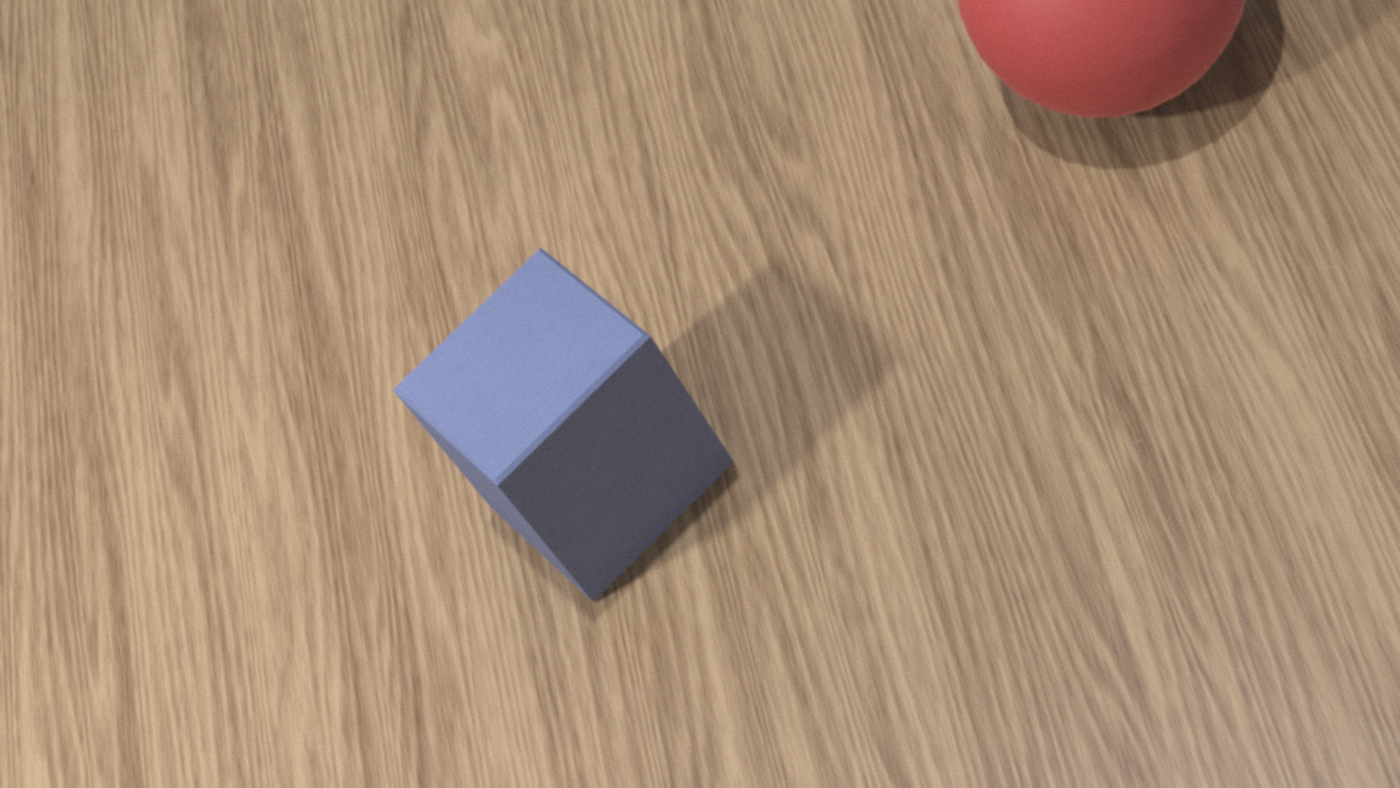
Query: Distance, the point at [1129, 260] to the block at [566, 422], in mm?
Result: 173mm.
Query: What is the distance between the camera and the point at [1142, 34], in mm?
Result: 717mm.
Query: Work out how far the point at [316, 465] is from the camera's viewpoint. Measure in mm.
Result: 807mm.
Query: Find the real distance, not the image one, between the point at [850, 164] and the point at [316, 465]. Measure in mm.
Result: 190mm.
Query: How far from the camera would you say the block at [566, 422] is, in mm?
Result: 694mm.
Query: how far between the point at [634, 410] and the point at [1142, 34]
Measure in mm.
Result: 175mm.
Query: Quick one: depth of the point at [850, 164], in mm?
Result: 797mm.
